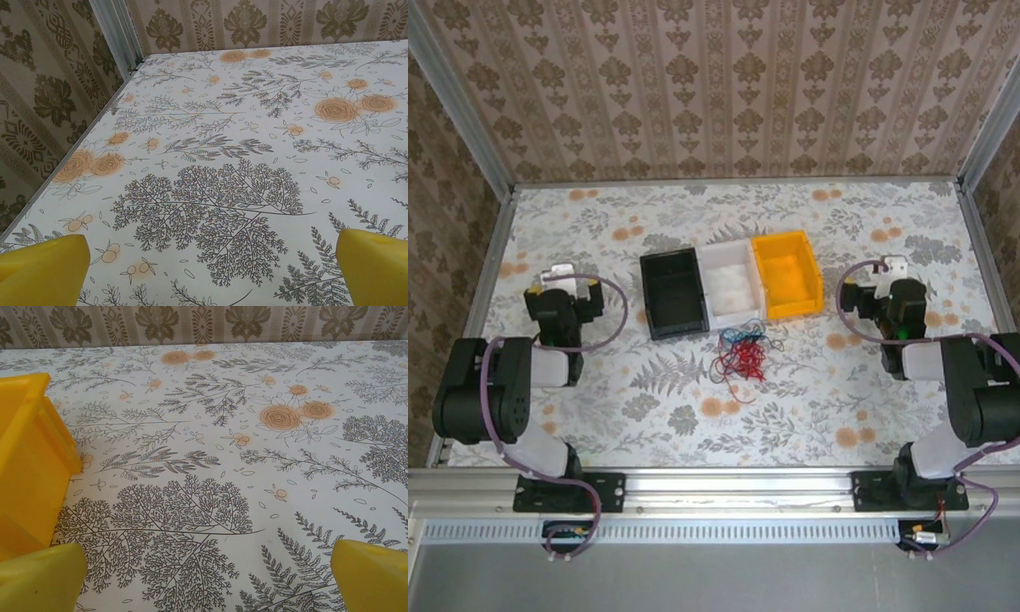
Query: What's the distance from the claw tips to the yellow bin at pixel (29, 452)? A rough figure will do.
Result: 13 centimetres
